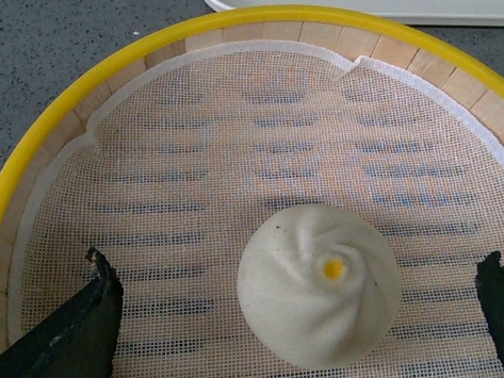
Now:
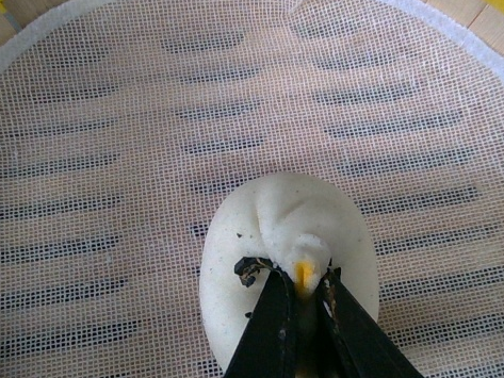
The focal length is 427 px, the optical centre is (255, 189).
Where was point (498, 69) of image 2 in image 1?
[485, 140]
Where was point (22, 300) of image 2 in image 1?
[119, 270]
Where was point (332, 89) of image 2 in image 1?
[362, 141]
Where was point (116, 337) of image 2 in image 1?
[189, 304]
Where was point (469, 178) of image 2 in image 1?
[461, 218]
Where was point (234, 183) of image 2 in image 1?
[284, 203]
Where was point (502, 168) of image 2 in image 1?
[486, 213]
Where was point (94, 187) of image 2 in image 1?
[179, 193]
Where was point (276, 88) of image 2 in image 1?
[320, 136]
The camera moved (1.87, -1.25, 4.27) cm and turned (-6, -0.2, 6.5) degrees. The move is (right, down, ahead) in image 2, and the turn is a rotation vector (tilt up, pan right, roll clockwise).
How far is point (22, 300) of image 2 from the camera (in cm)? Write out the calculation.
Match in image 1: (119, 270)
Lens distortion: small
With the camera's turn undone = (119, 270) rotated by (6, 0.2, -6.5) degrees = (130, 239)
Shift in x = 130 − 22 = 108 px
Pixels from centre = 130 − 255 = -125 px
Depth = (focal length × move right − pixels from centre × move ahead) / shift = (427 × 1.87 − (-125) × 4.27) / 108 = (798.49 − (-533.75)) / 108 = 1332.24 / 108 = 12.3 cm
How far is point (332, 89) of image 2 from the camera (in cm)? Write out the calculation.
Match in image 1: (362, 141)
Lens distortion: small
With the camera's turn undone = (362, 141) rotated by (6, 0.2, -6.5) degrees = (357, 83)
Shift in x = 357 − 332 = 25 px
Pixels from centre = 357 − 255 = 102 px
Depth = (focal length × move right − pixels from centre × move ahead) / shift = (427 × 1.87 − 102 × 4.27) / 25 = (798.49 − 435.54) / 25 = 362.95 / 25 = 14.5 cm
